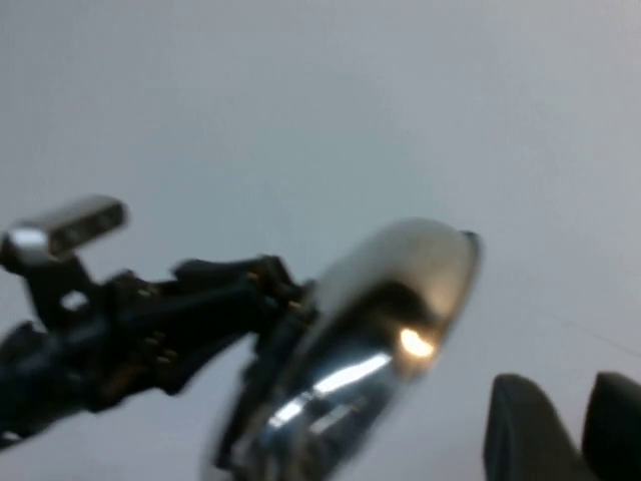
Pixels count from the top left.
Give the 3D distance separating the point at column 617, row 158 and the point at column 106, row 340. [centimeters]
48.0 cm
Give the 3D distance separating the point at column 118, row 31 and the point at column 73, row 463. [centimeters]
60.0 cm
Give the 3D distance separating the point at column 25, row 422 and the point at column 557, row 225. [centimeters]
49.4 cm
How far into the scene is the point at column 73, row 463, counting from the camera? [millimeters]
882 mm
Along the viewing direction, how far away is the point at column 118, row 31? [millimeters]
664 mm
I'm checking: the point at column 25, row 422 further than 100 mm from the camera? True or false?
True
